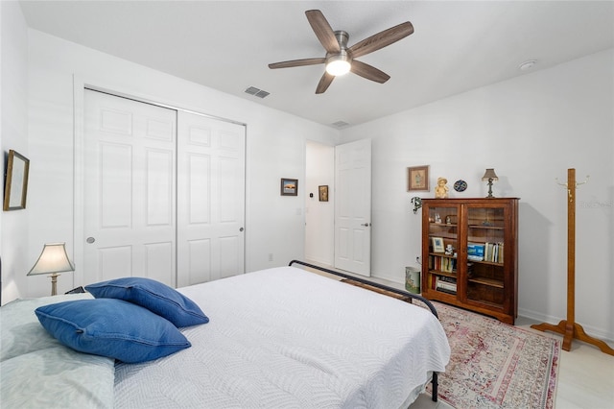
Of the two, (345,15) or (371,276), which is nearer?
(345,15)

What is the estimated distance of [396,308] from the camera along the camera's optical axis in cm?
157

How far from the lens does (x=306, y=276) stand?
220 cm

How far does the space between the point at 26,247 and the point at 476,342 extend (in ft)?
13.0

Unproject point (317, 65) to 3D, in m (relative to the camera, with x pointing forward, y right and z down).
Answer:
(2.65, 0.11, -1.45)

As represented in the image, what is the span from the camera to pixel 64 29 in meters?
2.15

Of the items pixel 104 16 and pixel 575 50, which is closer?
pixel 104 16

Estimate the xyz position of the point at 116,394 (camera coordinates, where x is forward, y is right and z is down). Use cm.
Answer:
(87, -65, 65)

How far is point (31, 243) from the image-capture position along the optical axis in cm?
215

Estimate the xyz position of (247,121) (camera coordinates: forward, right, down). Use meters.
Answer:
(3.59, -0.84, -1.18)

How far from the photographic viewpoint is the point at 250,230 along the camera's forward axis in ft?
11.9

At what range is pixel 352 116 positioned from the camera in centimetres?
415

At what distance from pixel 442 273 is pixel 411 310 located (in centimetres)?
196

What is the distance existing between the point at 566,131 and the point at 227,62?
11.7ft

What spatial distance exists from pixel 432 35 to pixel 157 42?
2.44 metres

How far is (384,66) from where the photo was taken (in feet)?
8.67

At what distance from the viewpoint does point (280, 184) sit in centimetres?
398

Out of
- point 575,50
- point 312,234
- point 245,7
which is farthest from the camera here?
point 312,234

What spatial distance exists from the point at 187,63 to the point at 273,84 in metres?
0.95

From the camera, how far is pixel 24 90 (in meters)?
2.03

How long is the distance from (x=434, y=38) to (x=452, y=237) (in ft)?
7.29

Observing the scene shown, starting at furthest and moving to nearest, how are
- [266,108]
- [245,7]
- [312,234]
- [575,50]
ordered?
[312,234]
[266,108]
[575,50]
[245,7]

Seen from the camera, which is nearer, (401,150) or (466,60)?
(466,60)
